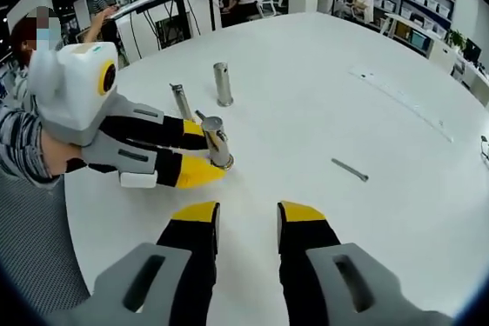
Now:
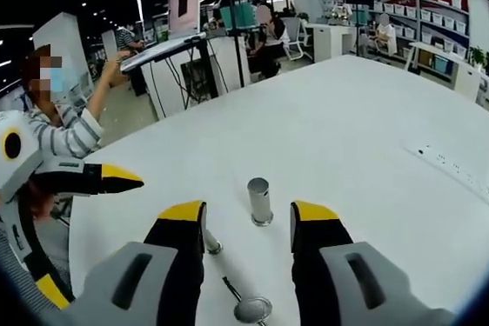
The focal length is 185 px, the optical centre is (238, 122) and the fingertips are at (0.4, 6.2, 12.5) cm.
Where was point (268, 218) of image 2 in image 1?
[229, 100]
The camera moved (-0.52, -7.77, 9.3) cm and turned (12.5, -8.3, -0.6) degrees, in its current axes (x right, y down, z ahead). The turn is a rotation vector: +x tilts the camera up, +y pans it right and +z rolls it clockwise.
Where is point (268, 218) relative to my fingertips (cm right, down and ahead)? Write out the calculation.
In image 1: (229, 100)
Lens distortion: too large to triangulate
Depth by eye: about 17.8 cm
Right of the camera: about 3.2 cm
Down from the camera: about 10.4 cm
From the fingertips = (right, down, depth) - fingertips = (3.2, 10.4, 17.8) - (0.4, 6.2, 12.5) = (2.8, 4.2, 5.3) cm
If I closed now, would that point be between the fingertips? no
